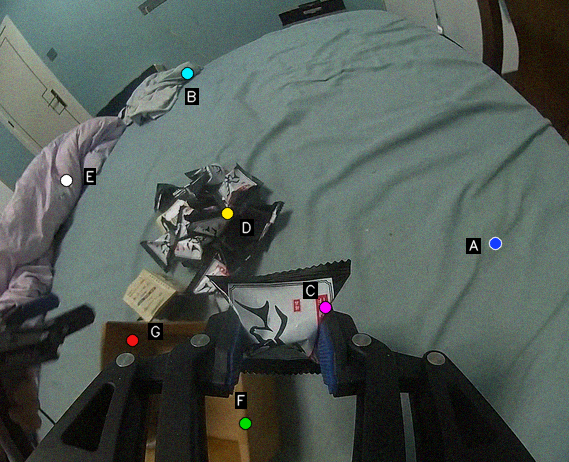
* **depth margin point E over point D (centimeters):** 28.6
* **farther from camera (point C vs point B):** point B
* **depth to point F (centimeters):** 14.4
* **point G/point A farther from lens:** point G
